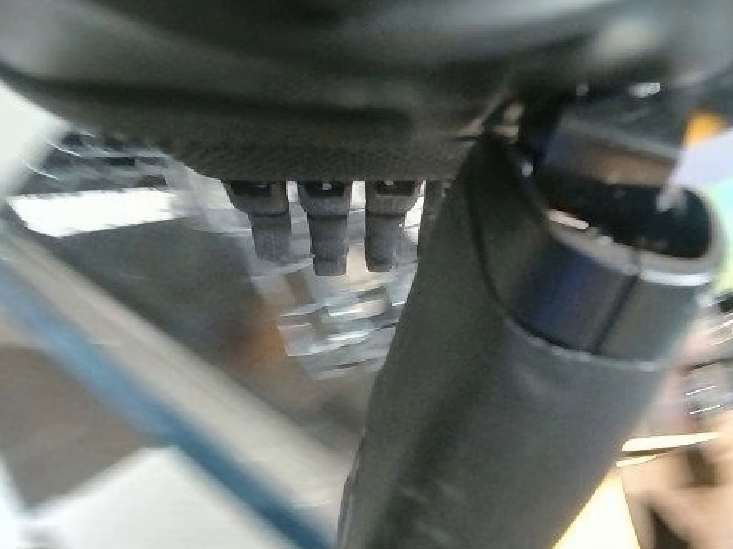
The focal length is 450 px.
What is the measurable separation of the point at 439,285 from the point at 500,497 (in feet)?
0.107

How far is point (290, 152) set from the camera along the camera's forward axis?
7.1 centimetres

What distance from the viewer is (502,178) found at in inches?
2.14

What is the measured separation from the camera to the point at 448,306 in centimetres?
6.0

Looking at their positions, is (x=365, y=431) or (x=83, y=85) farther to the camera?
(x=365, y=431)

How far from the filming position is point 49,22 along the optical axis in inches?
1.97

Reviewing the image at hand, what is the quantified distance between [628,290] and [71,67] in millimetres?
67

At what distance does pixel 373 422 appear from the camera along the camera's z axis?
0.258 feet

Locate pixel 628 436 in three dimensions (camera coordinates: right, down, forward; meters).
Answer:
(0.036, 0.022, 0.059)

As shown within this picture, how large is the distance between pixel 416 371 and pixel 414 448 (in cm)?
1.2

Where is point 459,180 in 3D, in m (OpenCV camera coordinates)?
(0.013, -0.013, 0.062)

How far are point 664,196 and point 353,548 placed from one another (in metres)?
0.078

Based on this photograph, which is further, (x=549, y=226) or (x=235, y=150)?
(x=235, y=150)

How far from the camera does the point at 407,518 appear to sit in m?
0.071

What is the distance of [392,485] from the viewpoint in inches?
2.79

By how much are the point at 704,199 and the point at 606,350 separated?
0.076ft

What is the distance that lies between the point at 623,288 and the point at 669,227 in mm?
17

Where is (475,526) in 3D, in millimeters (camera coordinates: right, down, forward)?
(17, 39, 67)

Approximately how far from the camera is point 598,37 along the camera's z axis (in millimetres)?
48

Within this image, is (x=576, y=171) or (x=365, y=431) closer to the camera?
(x=576, y=171)

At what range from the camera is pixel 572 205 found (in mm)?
58
